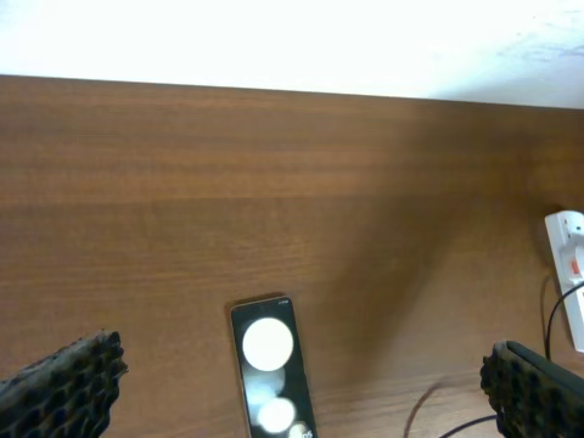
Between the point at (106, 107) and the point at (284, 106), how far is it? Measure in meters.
Roughly 0.21 m in a straight line.
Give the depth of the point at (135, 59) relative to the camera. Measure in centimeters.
Estimated at 44 cm.
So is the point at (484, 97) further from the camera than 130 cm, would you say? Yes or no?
No.
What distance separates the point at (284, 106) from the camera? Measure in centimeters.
Depth: 52 cm.
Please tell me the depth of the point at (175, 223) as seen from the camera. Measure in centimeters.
Somewhere near 45 cm.
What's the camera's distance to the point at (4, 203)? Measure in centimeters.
That's 41 cm.
